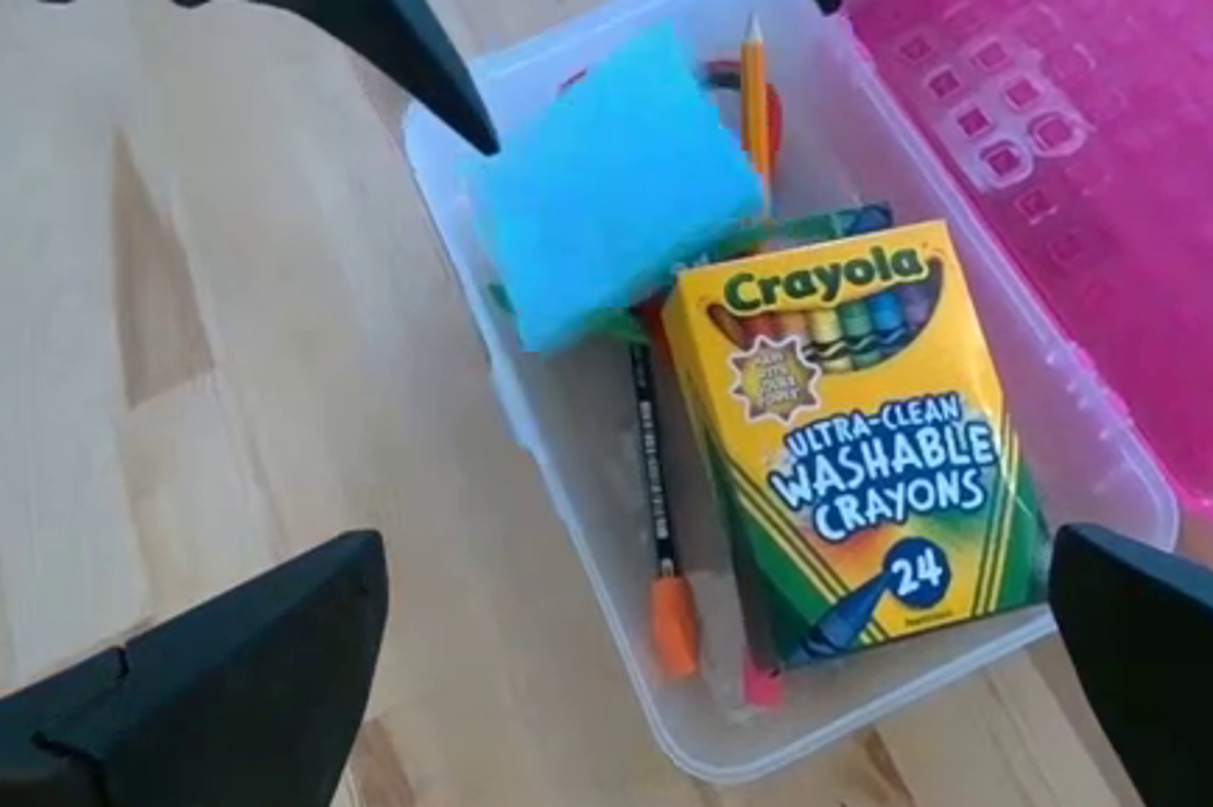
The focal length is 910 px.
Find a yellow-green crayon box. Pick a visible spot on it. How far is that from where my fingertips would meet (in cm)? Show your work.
Where the fingertips would meet: at (730, 566), depth ≈ 10.9 cm
Yellow-green crayon box: at (831, 350), depth ≈ 21.8 cm
Forward = object depth - fingertip depth = 21.8 - 10.9 = 10.9 cm
Right of the fingertips ≈ 3.5 cm
Down from the fingertips ≈ -3.3 cm
Straight-line distance = √(forward² + right² + down²) = √(10.9² + 3.5² + (-3.3)²) = 11.9 cm
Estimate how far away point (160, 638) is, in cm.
7.6
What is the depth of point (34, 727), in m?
0.061
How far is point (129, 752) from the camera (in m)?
0.061
